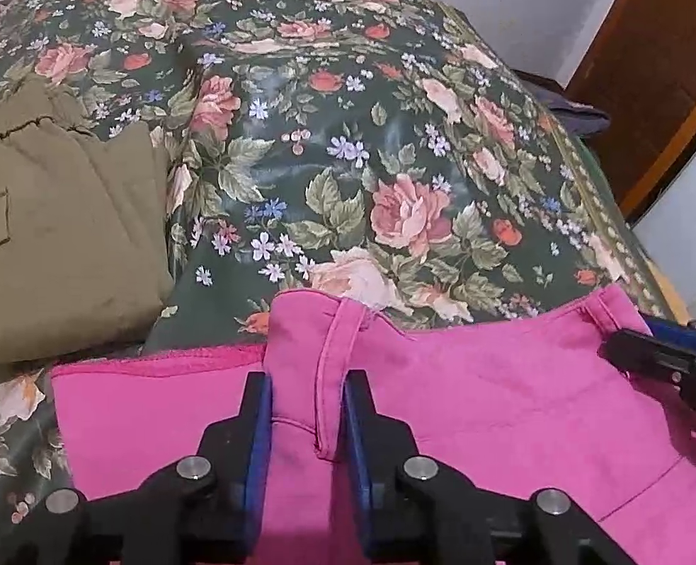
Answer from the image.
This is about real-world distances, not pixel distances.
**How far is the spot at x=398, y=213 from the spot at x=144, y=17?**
37.2 cm

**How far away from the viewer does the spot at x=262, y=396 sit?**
10.5 cm

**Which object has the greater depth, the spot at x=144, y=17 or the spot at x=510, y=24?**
the spot at x=510, y=24

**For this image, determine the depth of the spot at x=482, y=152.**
34.1 cm

